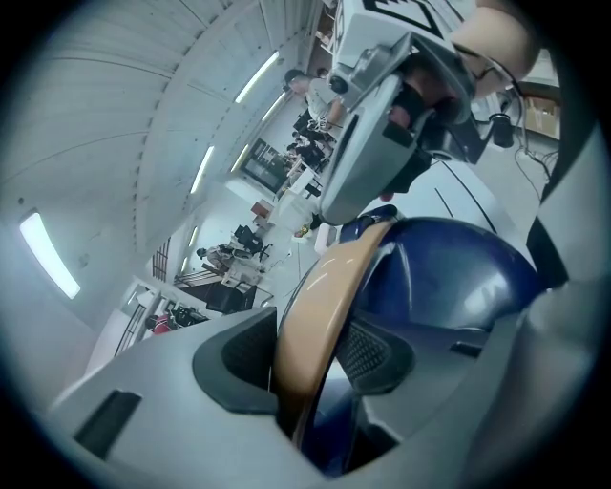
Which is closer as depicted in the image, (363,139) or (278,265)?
(363,139)

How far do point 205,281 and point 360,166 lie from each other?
276.54 inches

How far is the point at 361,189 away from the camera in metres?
0.084

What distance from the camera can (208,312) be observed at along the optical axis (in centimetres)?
247.8

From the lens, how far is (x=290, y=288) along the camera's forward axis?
2.158 meters

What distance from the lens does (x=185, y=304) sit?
220.5 cm

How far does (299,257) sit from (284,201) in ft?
3.718

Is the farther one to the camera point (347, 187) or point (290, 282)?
point (290, 282)

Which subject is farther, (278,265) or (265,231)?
(265,231)

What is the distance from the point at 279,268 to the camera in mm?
2867

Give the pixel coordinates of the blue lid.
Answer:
(449,268)

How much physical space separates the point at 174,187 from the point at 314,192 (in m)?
3.173

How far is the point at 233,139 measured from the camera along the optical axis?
387.0cm

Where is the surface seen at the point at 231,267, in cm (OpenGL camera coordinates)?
(-172.7, -68.5, -320.4)

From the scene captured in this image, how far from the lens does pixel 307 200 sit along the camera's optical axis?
5.337 feet

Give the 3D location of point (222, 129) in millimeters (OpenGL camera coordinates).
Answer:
(-2059, 2811, -2856)

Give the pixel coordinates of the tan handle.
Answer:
[325, 297]

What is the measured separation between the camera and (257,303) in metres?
2.800

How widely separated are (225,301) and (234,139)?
478.2 centimetres
